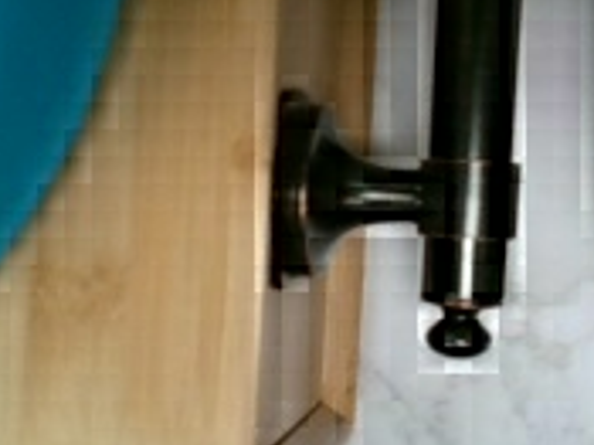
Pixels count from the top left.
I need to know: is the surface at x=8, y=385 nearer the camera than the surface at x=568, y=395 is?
Yep.
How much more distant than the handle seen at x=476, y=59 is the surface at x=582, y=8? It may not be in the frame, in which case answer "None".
The range offset of the surface at x=582, y=8 beyond the handle seen at x=476, y=59 is 7.7cm.
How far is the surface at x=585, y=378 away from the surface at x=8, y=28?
A string stretched from the surface at x=585, y=378 to the surface at x=8, y=28 would measure 20.9cm.
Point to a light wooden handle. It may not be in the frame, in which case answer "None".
None
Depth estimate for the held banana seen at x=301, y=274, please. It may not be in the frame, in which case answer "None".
None
